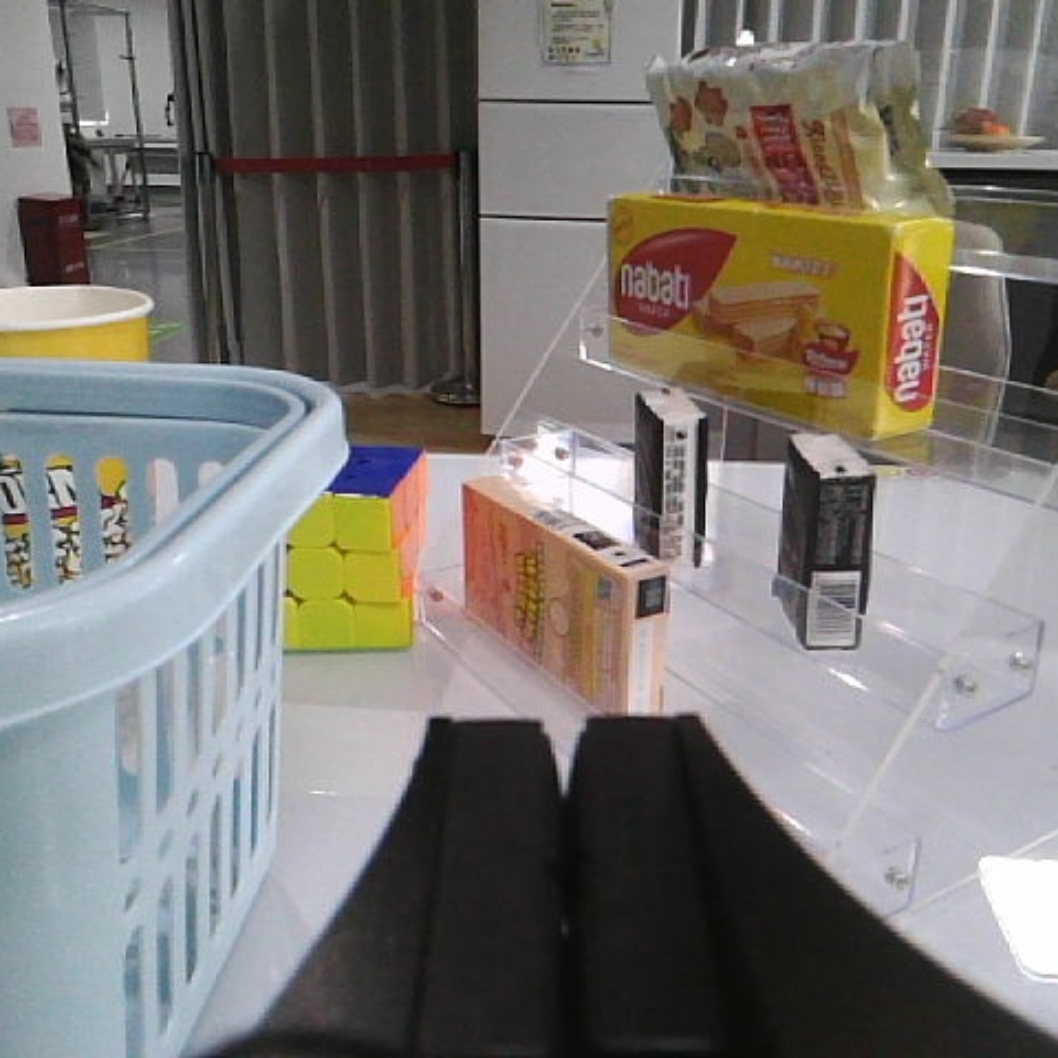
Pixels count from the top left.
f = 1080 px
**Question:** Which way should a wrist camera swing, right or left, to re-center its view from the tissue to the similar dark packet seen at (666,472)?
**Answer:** Left

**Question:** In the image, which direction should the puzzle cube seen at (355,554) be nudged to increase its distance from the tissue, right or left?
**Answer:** Left

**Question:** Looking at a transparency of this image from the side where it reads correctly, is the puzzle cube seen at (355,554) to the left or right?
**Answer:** Left

